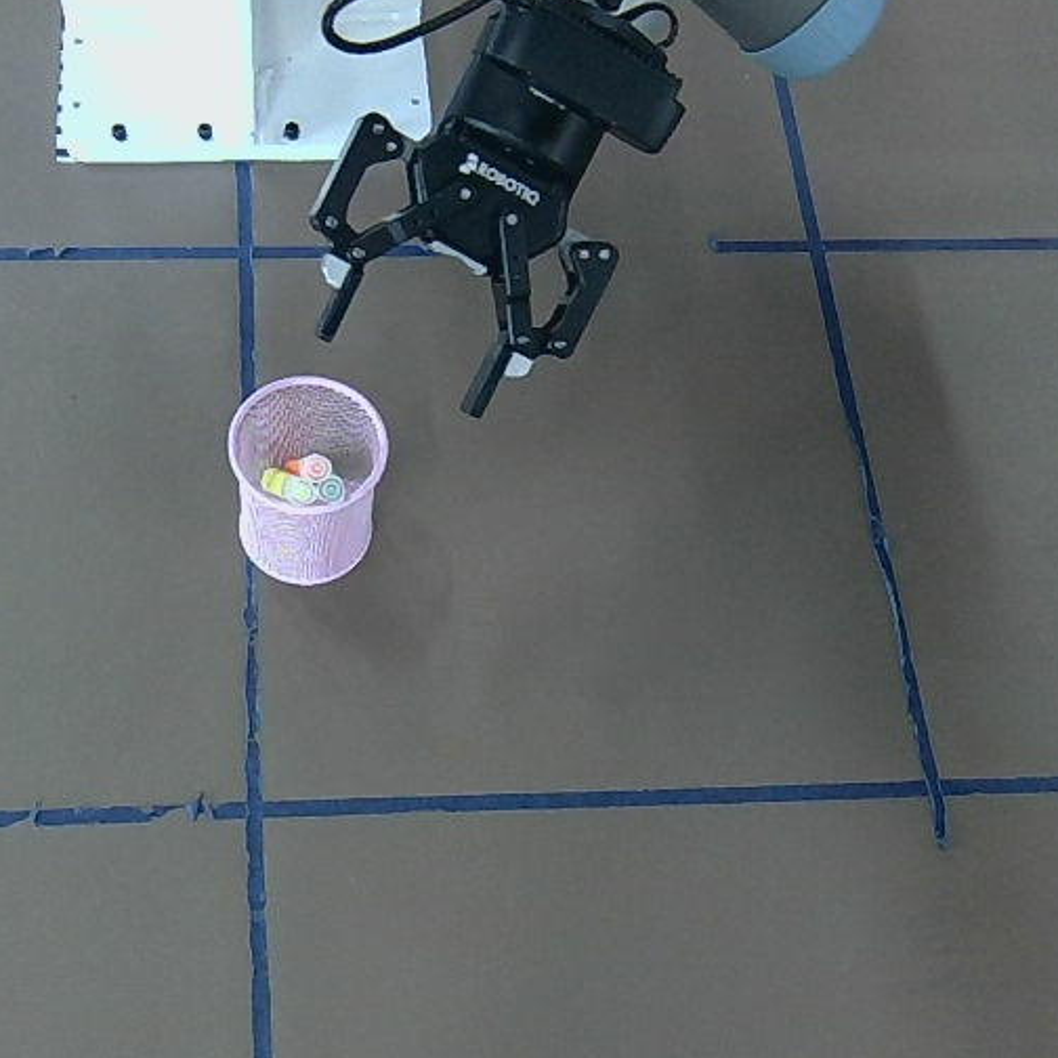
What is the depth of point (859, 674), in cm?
88.5
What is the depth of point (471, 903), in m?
0.82
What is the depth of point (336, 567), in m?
0.89
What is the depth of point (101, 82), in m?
1.03
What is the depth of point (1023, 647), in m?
0.89
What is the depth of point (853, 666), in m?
0.89
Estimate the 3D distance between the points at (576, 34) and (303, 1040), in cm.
51.4
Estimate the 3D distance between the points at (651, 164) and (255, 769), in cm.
54.1
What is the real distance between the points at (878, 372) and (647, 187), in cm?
21.2
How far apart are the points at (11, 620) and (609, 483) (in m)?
0.39
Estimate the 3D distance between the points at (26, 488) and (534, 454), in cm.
32.5
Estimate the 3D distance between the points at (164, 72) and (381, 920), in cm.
62.2
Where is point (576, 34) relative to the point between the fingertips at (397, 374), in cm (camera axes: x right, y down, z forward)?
7.0, -11.9, -12.0
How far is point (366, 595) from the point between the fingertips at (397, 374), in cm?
20.4
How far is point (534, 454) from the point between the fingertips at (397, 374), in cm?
23.9
